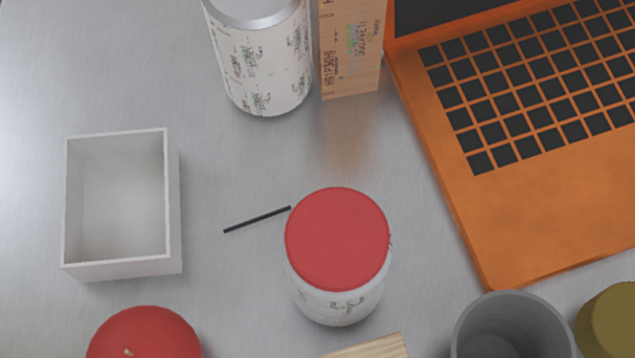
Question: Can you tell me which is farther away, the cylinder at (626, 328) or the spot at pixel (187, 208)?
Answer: The spot at pixel (187, 208)

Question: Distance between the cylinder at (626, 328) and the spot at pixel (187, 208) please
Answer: 12.1 inches

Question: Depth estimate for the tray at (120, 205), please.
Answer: 20.7 inches

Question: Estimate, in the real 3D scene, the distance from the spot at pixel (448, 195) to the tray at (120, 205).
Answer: 9.2 inches

